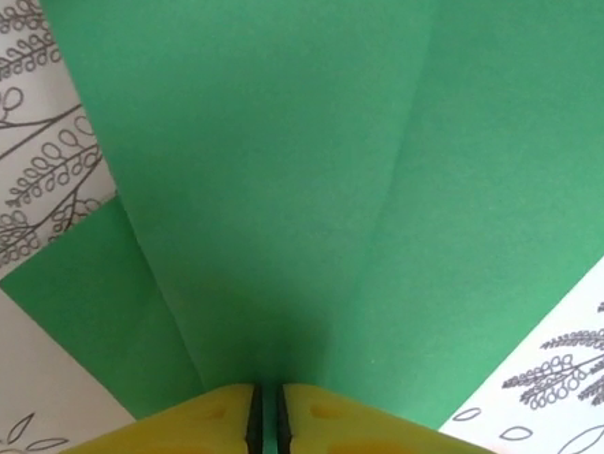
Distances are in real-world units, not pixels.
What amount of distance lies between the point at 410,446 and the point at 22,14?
0.077 meters

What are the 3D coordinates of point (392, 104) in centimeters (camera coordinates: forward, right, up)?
(8.3, 1.4, 1.9)

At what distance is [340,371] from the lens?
0.315ft

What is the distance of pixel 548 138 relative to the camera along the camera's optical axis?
8.9 centimetres

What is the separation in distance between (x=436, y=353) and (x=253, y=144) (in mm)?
51

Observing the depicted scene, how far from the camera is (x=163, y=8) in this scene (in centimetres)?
7.0

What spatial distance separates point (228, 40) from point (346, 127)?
0.071 feet

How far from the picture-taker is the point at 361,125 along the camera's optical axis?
82 mm

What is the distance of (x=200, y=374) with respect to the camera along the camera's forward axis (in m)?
0.089

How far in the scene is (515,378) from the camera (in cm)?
10.4

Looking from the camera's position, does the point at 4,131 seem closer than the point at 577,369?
Yes

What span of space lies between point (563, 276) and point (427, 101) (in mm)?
41

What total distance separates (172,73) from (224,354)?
0.151 feet

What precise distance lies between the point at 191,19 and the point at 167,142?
1.8cm

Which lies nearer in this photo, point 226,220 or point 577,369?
point 226,220

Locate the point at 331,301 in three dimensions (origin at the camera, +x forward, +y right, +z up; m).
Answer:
(0.091, 0.005, -0.012)

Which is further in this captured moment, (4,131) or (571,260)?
(571,260)

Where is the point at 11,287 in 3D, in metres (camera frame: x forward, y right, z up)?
(0.080, -0.045, -0.010)

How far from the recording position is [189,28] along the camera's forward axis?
0.072m

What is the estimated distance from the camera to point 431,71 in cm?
8.3

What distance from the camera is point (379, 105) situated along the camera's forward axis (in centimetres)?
8.2
